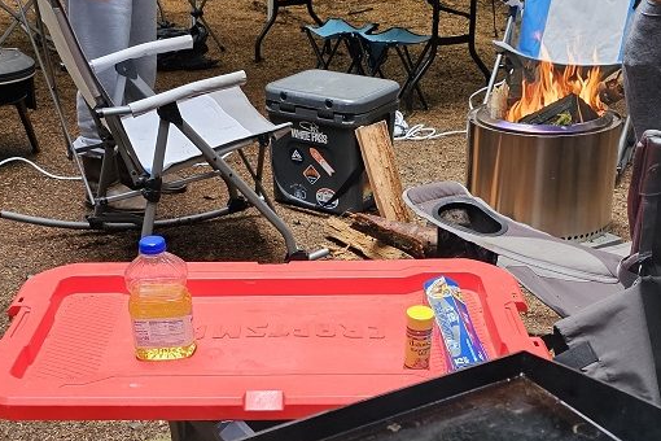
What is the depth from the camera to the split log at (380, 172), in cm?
350.4
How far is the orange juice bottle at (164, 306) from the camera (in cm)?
165.8
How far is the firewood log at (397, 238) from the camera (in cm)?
312.1
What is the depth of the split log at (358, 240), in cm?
326.2
